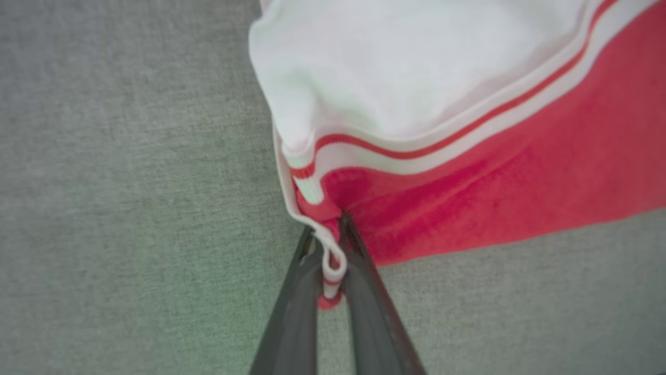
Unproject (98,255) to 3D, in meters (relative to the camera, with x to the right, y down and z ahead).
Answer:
(-0.094, 0.031, 0.099)

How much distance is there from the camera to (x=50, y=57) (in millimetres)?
91

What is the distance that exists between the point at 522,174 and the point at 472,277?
52 mm

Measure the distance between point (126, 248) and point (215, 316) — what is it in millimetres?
46

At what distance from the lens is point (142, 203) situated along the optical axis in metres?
0.098

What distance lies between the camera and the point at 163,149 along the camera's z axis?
0.097 meters

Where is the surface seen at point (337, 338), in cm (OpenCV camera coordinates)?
(0.3, 7.3, 11.5)

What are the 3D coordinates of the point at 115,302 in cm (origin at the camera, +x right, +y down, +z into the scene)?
(-9.0, 5.1, 10.2)

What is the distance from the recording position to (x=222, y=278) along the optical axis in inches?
4.13

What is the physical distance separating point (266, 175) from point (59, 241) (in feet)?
0.291

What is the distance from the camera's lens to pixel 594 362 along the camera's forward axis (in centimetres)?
14.0

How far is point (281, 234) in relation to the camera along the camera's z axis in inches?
4.08

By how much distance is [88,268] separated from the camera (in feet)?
0.327

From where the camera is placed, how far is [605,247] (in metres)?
0.123

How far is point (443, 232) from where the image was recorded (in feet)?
0.362

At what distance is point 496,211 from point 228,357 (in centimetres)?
13.6

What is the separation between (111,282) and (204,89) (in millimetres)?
87

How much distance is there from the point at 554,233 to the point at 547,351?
0.072 m
